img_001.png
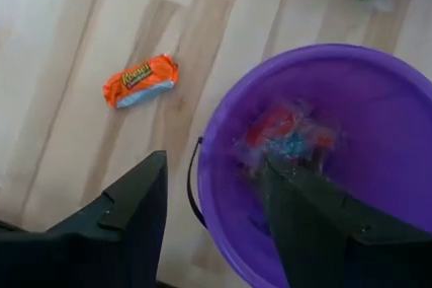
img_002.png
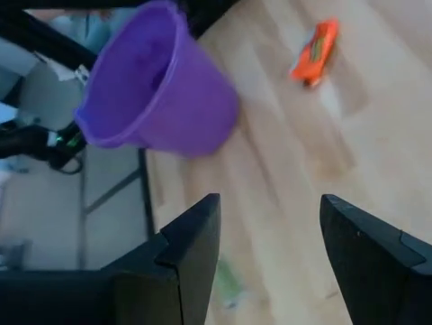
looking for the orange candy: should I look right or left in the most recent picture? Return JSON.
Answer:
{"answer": "right"}
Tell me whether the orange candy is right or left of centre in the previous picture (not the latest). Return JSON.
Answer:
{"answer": "left"}
